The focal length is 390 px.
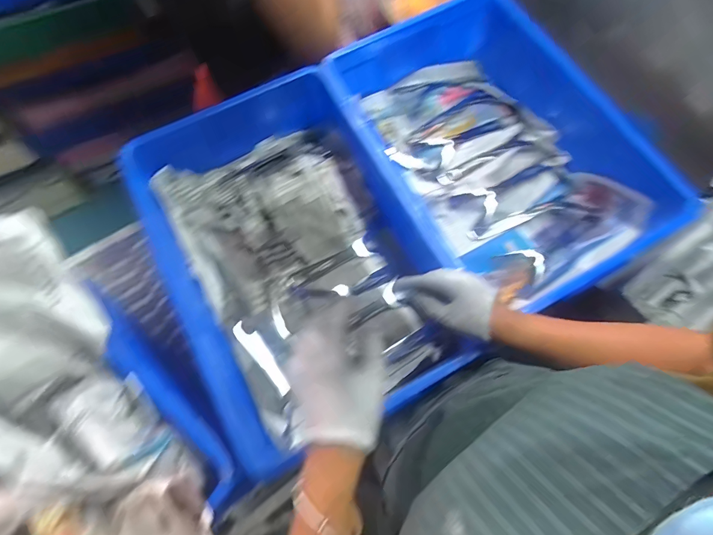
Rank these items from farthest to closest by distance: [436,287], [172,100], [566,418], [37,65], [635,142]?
1. [172,100]
2. [37,65]
3. [635,142]
4. [436,287]
5. [566,418]

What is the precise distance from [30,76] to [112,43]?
24.9 centimetres

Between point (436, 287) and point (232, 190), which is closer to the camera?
point (436, 287)

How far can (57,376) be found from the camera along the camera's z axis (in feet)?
1.577

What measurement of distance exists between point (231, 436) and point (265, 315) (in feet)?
0.646

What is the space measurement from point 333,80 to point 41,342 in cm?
54.6

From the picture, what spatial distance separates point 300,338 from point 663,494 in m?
0.488

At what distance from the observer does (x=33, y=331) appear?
0.481 m

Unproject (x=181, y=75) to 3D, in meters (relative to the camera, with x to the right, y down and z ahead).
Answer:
(-0.579, -0.635, 1.292)

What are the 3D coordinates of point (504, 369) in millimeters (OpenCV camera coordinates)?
(156, 107, 411)

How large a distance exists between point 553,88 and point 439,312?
0.463m

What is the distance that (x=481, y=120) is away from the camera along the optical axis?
773 mm

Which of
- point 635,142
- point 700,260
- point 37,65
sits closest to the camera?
point 635,142

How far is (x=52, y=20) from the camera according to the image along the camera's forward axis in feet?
3.552

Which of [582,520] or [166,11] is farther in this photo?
[166,11]

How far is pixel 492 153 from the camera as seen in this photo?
773 millimetres

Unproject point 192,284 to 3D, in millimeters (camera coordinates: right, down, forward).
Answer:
(-256, 26, 608)

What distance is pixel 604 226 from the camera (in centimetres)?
66.8

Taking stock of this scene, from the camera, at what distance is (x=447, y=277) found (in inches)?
18.12

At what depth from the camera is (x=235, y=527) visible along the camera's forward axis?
2.353 ft

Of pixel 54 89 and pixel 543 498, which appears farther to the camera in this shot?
pixel 54 89

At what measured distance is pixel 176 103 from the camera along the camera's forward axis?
1352 millimetres

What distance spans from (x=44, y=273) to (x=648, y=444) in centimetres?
62.5
